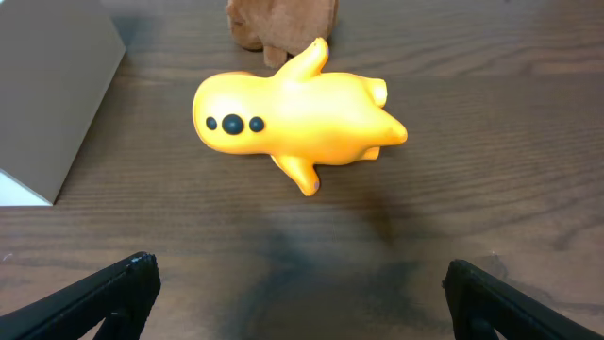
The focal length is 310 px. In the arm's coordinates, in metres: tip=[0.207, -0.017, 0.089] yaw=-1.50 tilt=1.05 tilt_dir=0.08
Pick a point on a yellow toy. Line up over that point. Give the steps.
Yellow toy: pixel (303, 116)
Going straight down, the gripper lands at: (300, 329)
Gap right in the image ≈ 0.002 m
Gap up in the image ≈ 0.110 m
Image right, in the arm's axes = (cos(yaw), sin(yaw)) = (cos(-1.50), sin(-1.50)) = (0.071, -0.997)
Image up, in the arm's axes = (-sin(yaw), cos(yaw)) = (0.997, 0.071)
Move = gap right · image right + gap up · image up = 0.002 · (0.071, -0.997) + 0.110 · (0.997, 0.071) = (0.110, 0.006) m
Target = tip + move = (0.207, -0.017) + (0.110, 0.006) = (0.317, -0.011) m
Distance to move = √(0.110² + 0.006²) = 0.110 m
Lined up before the move (within 0.02 m)? 0.110 ≥ 0.02, so no
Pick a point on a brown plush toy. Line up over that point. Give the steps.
Brown plush toy: pixel (277, 26)
Going straight down, the gripper lands at: (300, 329)
Gap right in the image ≈ -0.022 m
Gap up in the image ≈ 0.232 m
Image right, in the arm's axes = (cos(yaw), sin(yaw)) = (cos(-1.50), sin(-1.50)) = (0.071, -0.997)
Image up, in the arm's axes = (-sin(yaw), cos(yaw)) = (0.997, 0.071)
Move = gap right · image right + gap up · image up = -0.022 · (0.071, -0.997) + 0.232 · (0.997, 0.071) = (0.230, 0.038) m
Target = tip + move = (0.207, -0.017) + (0.230, 0.038) = (0.437, 0.021) m
Distance to move = √(0.230² + 0.038²) = 0.233 m
Lined up before the move (within 0.02 m)? 0.233 ≥ 0.02, so no
